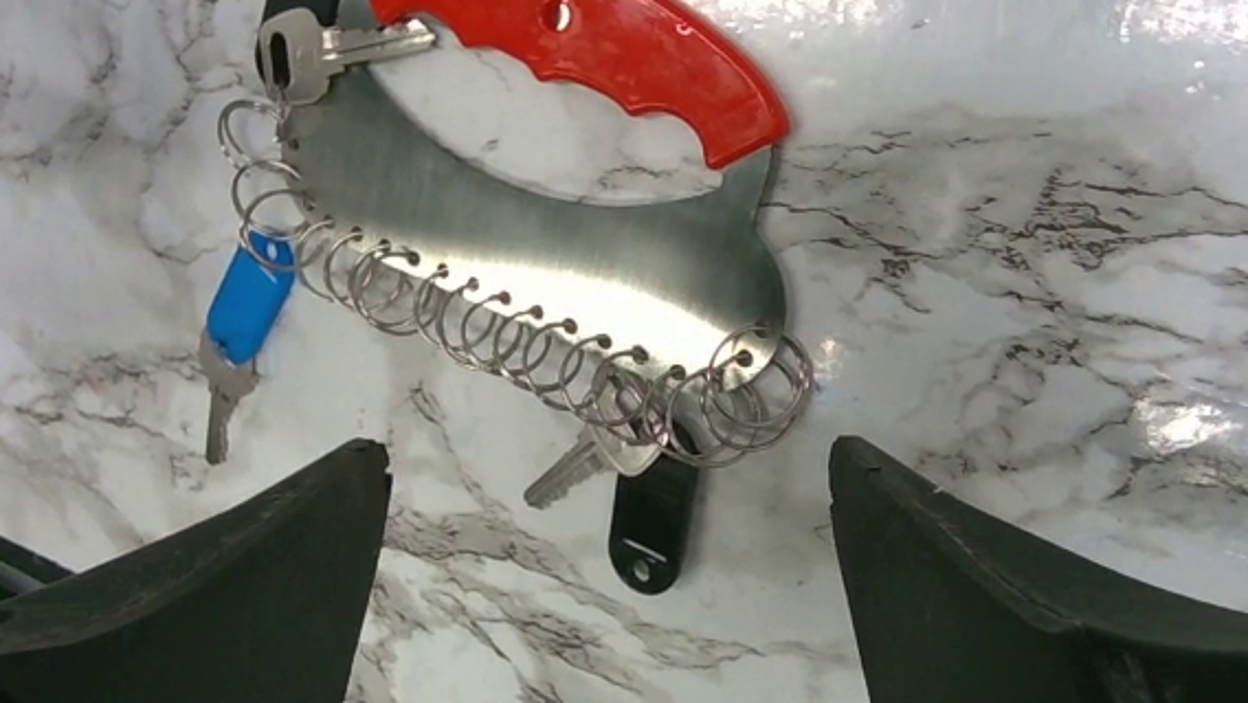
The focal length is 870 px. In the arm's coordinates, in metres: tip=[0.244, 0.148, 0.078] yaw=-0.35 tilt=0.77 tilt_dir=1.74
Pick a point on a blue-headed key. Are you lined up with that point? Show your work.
Blue-headed key: pixel (253, 288)
Where the gripper would land, going straight down: (728, 371)
Gap right in the image ≈ -0.151 m
Gap up in the image ≈ 0.011 m
Image right, in the arm's axes = (cos(yaw), sin(yaw)) = (cos(-0.35), sin(-0.35)) = (0.939, -0.343)
Image up, in the arm's axes = (-sin(yaw), cos(yaw)) = (0.343, 0.939)
Move = gap right * image right + gap up * image up = -0.151 * (0.939, -0.343) + 0.011 * (0.343, 0.939) = (-0.138, 0.062) m
Target = tip + move = (0.244, 0.148) + (-0.138, 0.062) = (0.106, 0.210) m
Distance to move = sqrt((-0.138)^2 + 0.062^2) = 0.151 m
Lined up (within 0.02 m)? 0.151 >= 0.02, so no
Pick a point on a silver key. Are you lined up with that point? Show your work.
Silver key: pixel (304, 53)
Where the gripper would land, going straight down: (728, 371)
Gap right in the image ≈ -0.117 m
Gap up in the image ≈ 0.078 m
Image right, in the arm's axes = (cos(yaw), sin(yaw)) = (cos(-0.35), sin(-0.35)) = (0.939, -0.343)
Image up, in the arm's axes = (-sin(yaw), cos(yaw)) = (0.343, 0.939)
Move = gap right * image right + gap up * image up = -0.117 * (0.939, -0.343) + 0.078 * (0.343, 0.939) = (-0.083, 0.113) m
Target = tip + move = (0.244, 0.148) + (-0.083, 0.113) = (0.161, 0.261) m
Distance to move = sqrt((-0.083)^2 + 0.113^2) = 0.140 m
Lined up (within 0.02 m)? 0.140 >= 0.02, so no
